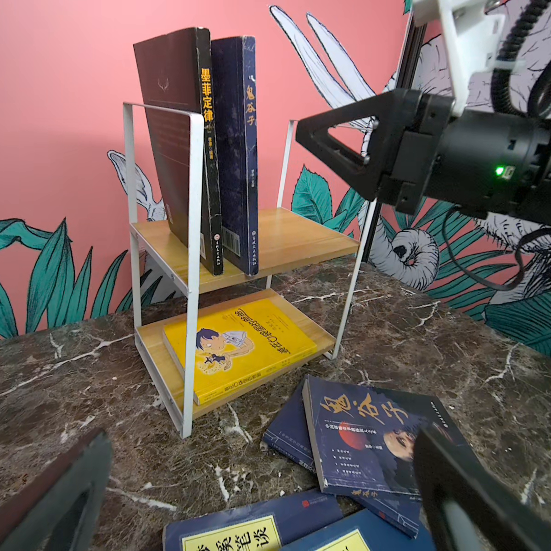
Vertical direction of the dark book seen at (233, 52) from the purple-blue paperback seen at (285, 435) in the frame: up
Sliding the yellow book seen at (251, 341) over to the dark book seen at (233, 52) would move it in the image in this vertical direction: up.
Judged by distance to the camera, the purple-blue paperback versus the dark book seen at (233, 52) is farther.
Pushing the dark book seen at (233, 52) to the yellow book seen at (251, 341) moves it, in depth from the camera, farther
